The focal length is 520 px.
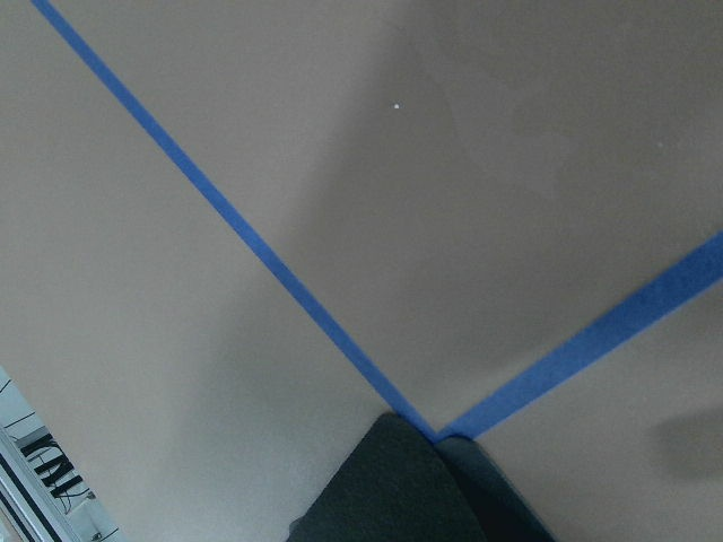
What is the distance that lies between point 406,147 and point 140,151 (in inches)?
6.27

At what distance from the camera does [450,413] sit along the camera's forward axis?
0.210m

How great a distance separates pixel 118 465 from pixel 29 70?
0.318 meters

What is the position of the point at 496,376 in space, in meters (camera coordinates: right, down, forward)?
(0.049, 0.039, 0.190)

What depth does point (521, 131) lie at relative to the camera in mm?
154

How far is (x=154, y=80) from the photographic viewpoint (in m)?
0.244

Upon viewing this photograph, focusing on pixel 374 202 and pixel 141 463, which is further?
pixel 141 463

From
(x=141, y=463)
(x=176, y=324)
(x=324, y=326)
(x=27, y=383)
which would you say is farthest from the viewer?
(x=27, y=383)

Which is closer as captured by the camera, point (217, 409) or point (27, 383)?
point (217, 409)

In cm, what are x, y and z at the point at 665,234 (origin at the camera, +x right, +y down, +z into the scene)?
(8.3, -0.9, 14.1)

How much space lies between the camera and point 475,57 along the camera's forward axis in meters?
0.155

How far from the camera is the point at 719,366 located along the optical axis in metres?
0.144

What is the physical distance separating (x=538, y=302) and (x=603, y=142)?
54 millimetres

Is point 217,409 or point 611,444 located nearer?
point 611,444

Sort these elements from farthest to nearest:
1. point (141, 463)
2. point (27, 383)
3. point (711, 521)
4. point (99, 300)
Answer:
point (27, 383) → point (141, 463) → point (99, 300) → point (711, 521)

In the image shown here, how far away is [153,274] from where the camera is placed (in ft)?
1.003

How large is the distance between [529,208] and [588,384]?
0.061m

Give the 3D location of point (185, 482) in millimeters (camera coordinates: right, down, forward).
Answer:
(-128, 155, 379)

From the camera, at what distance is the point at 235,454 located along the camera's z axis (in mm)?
323

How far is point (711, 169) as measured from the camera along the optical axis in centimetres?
13.0

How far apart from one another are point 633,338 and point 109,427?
411 mm

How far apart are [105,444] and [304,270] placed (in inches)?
12.78

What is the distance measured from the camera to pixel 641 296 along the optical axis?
15.1cm
